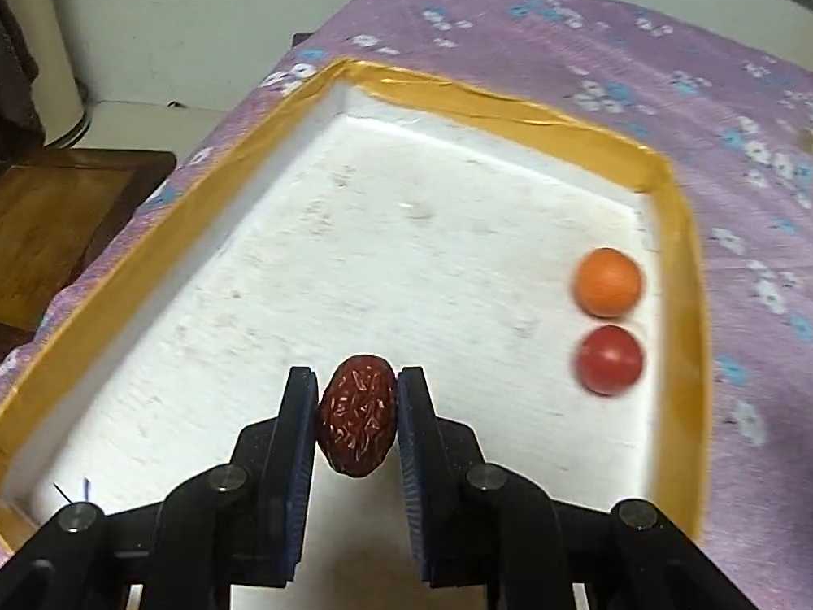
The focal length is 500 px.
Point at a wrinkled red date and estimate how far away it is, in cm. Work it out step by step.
Pixel: (358, 404)
Opposite edges: (354, 477), (357, 355)
Size in the image = √((357 − 354)² + (477 − 355)²) = 122 px
Actual size ≈ 2.9 cm
Depth = focal length × actual size ÷ size in the image = 500 × 2.9 ÷ 122 = 11.9 cm
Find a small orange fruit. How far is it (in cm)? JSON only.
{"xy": [606, 279], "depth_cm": 19.9}
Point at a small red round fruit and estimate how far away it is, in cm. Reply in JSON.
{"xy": [611, 360], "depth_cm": 17.4}
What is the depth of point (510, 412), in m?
0.182
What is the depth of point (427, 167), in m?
0.282
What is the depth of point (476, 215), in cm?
25.8
